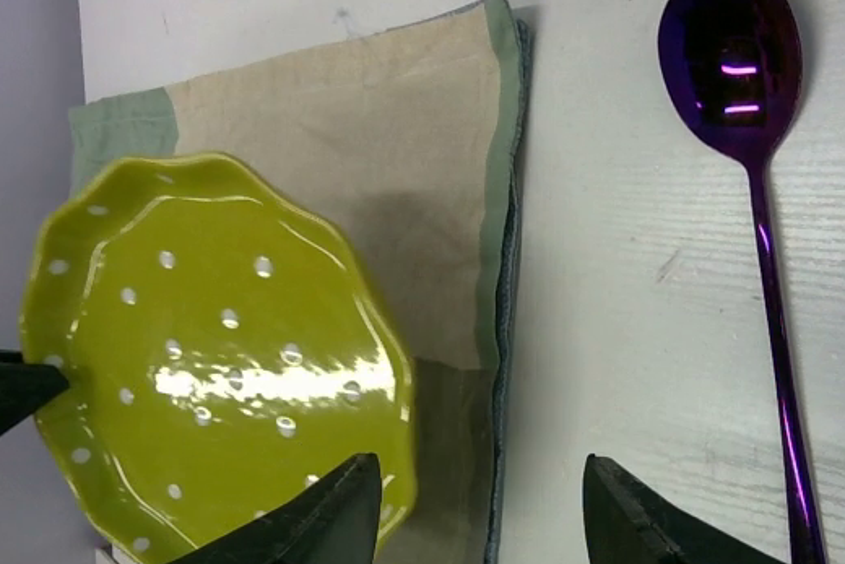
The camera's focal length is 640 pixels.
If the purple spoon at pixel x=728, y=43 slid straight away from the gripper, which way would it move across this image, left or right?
Right
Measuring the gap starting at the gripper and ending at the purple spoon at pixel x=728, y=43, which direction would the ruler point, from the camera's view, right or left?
Right
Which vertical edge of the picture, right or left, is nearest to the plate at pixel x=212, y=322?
Left
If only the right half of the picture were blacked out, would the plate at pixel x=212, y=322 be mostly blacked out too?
No
